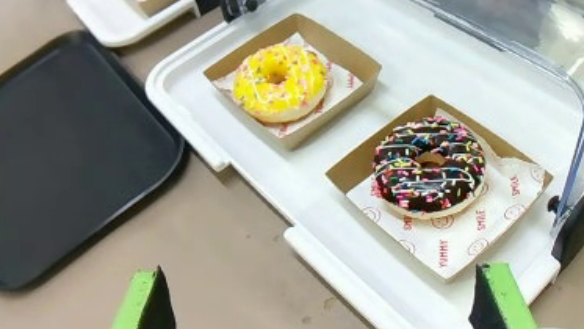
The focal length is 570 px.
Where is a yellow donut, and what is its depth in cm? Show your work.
Pixel: (282, 80)
Opposite edges: (235, 83), (326, 83)
Apparent size = 326 - 235 = 91 px
Real size ≈ 9.2 cm
Depth = focal length × real size / apparent size = 570 × 9.2 / 91 = 57.6 cm
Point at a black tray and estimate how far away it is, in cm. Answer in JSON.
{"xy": [60, 148], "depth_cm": 57.4}
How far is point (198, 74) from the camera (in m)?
0.613
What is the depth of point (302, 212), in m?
0.481
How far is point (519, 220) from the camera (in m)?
0.429
